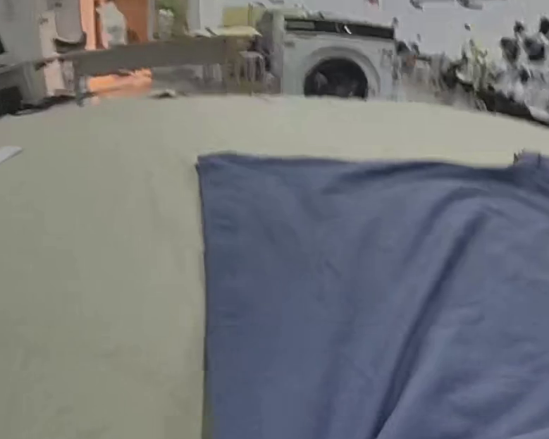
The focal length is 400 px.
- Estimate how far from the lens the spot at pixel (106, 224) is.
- about 0.35 m
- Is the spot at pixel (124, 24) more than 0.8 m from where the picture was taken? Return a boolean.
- true
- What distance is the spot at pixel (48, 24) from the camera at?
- about 5.38 m
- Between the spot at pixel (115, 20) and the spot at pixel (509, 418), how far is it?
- about 1.99 m
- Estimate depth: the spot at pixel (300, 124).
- about 0.72 m
